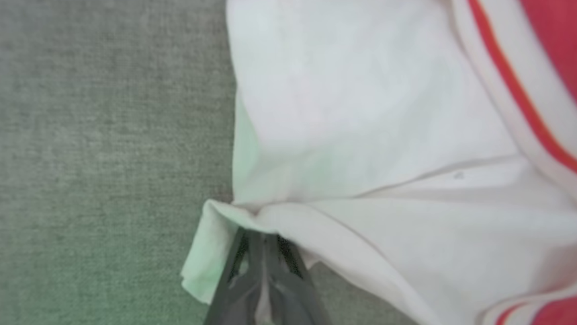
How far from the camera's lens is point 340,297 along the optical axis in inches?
4.05

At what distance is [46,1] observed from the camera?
76 mm

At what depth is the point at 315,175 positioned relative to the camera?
8.9 centimetres

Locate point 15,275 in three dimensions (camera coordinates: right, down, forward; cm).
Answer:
(-7.6, 3.1, 8.4)

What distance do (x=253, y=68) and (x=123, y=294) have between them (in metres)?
0.07

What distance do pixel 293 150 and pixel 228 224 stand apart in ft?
0.09

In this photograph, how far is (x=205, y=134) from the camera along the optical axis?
0.09 m

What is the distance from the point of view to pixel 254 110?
3.28 inches

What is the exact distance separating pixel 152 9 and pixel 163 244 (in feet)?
0.20

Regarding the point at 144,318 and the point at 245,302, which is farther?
the point at 144,318

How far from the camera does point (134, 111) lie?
8.3 cm

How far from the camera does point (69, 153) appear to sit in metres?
0.08

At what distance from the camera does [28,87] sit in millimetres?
78

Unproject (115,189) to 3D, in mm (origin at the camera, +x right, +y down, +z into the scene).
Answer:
(-45, 7, 83)

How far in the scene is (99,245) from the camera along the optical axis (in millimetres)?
84

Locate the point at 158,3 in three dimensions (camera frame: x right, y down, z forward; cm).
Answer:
(-3.2, -4.0, 8.1)

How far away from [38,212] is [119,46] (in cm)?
4.9
